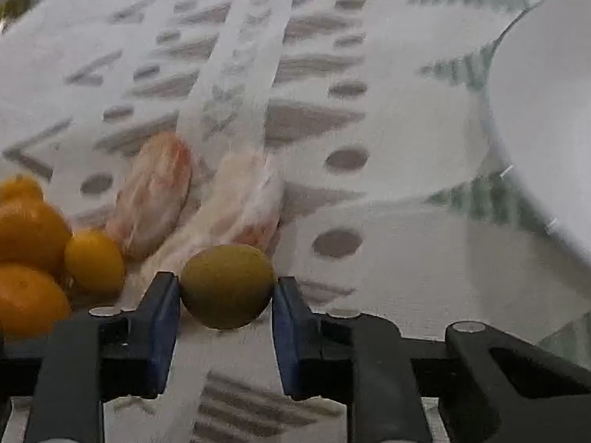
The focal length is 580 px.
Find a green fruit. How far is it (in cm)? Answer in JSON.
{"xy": [223, 282], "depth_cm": 13.0}
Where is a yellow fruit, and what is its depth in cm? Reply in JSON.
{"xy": [94, 261], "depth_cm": 22.4}
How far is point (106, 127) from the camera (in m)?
0.313
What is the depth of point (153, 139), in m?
0.279
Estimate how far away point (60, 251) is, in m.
0.230
